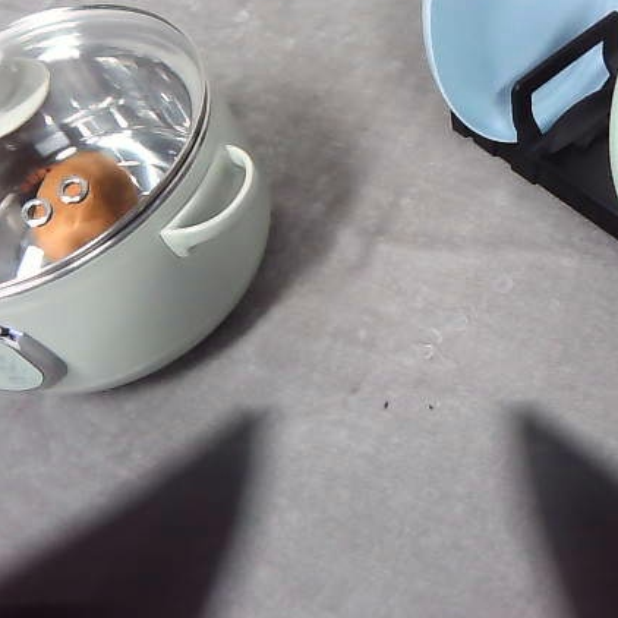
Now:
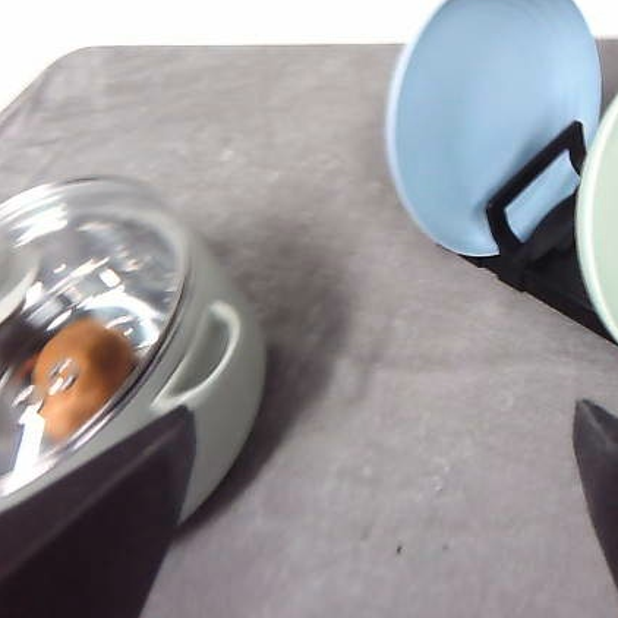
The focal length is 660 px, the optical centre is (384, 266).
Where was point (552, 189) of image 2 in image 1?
[580, 83]
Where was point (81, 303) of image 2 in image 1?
[89, 140]
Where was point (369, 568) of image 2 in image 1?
[356, 420]
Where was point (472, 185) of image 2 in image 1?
[500, 66]
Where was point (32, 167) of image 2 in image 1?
[35, 7]
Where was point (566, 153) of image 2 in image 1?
[599, 45]
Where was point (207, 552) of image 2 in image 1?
[197, 392]
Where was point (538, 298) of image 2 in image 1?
[549, 191]
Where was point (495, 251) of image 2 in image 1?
[514, 138]
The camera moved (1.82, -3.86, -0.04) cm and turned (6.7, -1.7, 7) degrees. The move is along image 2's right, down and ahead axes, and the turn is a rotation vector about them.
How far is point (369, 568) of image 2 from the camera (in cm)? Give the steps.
Match in image 1: (356, 420)
Lens distortion: small
Without the rotation = (356, 420) rotated by (-6.7, 1.7, -7) degrees = (399, 505)
Parallax in y = 505 - 568 = -63 px
Pixels from centre = 505 - 266 = 239 px
Depth = (focal length · move down - pixels from centre · move ahead) / parallax = (660 · (-3.86) - 239 · (-0.04)) / (-63) = (-2547.6 - (-9.56)) / (-63) = -2538.04 / (-63) = 40.3 cm
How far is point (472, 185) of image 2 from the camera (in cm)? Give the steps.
Match in image 1: (500, 66)
Lens distortion: small
Without the rotation = (500, 66) rotated by (-6.7, 1.7, -7) degrees = (497, 133)
Parallax in y = 133 - 185 = -52 px
Pixels from centre = 133 - 266 = -133 px
Depth = (focal length · move down - pixels from centre · move ahead) / parallax = (660 · (-3.86) - (-133) · (-0.04)) / (-52) = (-2547.6 - 5.32) / (-52) = -2552.92 / (-52) = 49.1 cm
